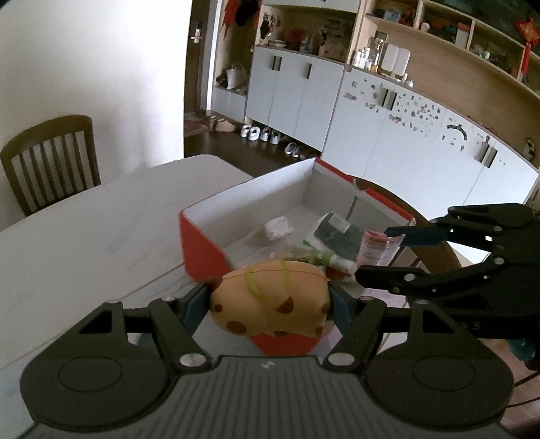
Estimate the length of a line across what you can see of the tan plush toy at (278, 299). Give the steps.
Physical span ≈ 6.5 cm
Endpoints: (209, 301), (329, 299)
Span in the image = sqrt((329 - 209)^2 + (301 - 299)^2) = 120 px
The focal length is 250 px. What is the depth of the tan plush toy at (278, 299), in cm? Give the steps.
Depth = focal length * physical span / span in the image = 250 * 6.5 / 120 = 13.5 cm
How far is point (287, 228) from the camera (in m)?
0.36
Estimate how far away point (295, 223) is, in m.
0.47
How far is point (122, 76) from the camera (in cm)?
83.1
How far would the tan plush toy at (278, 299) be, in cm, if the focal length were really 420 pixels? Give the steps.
Depth = focal length * physical span / span in the image = 420 * 6.5 / 120 = 22.8 cm
